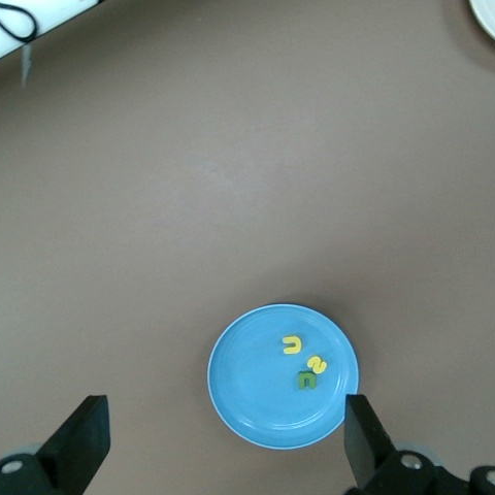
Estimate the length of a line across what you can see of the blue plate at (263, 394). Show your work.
Physical span: about 19.8 cm
Opposite edges: (250, 441), (313, 310)
Span in the image = sqrt((313 - 250)^2 + (441 - 310)^2) = 145 px
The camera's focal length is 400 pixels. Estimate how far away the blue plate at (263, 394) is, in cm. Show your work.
Distance = focal length * physical span / span in the image = 400 * 19.8 / 145 = 54.6 cm
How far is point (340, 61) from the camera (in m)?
0.51
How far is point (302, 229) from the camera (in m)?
0.53
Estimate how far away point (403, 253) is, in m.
0.53
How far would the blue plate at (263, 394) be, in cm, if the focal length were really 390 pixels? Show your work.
Distance = focal length * physical span / span in the image = 390 * 19.8 / 145 = 53.3 cm
